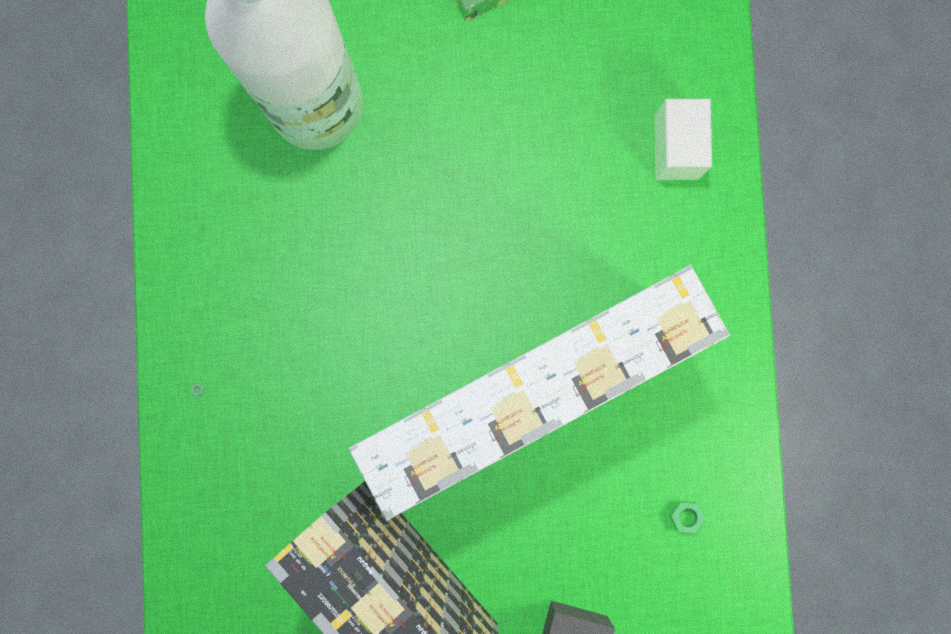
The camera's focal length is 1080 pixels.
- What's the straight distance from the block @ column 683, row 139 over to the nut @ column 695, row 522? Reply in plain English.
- The straight-line distance between the block @ column 683, row 139 and the nut @ column 695, row 522 is 33.7 cm.
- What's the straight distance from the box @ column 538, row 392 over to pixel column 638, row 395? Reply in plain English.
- The straight-line distance between the box @ column 538, row 392 and pixel column 638, row 395 is 22.4 cm.
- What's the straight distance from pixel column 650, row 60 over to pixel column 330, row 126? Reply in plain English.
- The straight-line distance between pixel column 650, row 60 and pixel column 330, row 126 is 30.3 cm.
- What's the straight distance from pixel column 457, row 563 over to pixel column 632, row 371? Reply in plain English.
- The straight-line distance between pixel column 457, row 563 and pixel column 632, row 371 is 29.1 cm.
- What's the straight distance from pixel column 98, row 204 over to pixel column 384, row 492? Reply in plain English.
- The straight-line distance between pixel column 98, row 204 and pixel column 384, row 492 is 126.6 cm.
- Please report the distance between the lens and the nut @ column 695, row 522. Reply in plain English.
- The distance between the lens and the nut @ column 695, row 522 is 96.0 cm.
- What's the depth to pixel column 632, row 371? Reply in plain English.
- The range from the camera to pixel column 632, row 371 is 78.1 cm.
